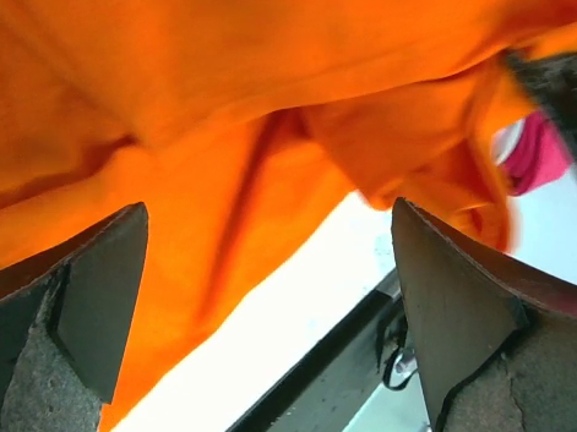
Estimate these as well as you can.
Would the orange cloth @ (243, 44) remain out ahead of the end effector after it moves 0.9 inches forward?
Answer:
Yes.
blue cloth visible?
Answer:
No.
